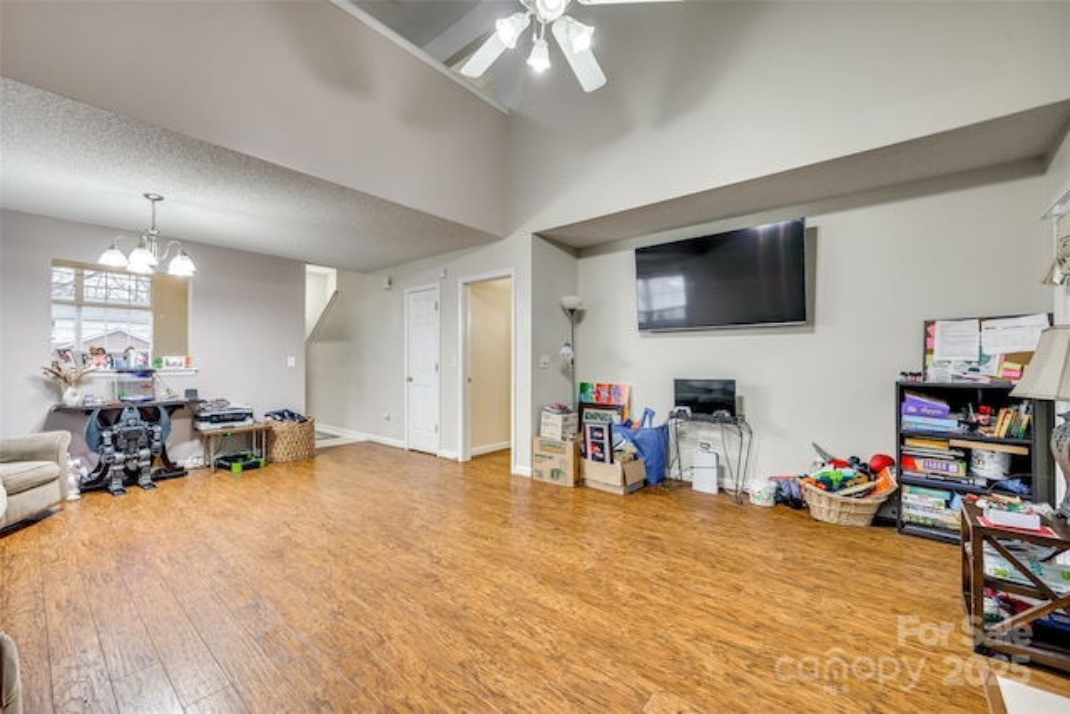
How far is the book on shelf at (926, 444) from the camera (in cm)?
293.0
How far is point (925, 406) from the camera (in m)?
2.965
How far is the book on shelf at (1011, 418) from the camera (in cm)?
266.0
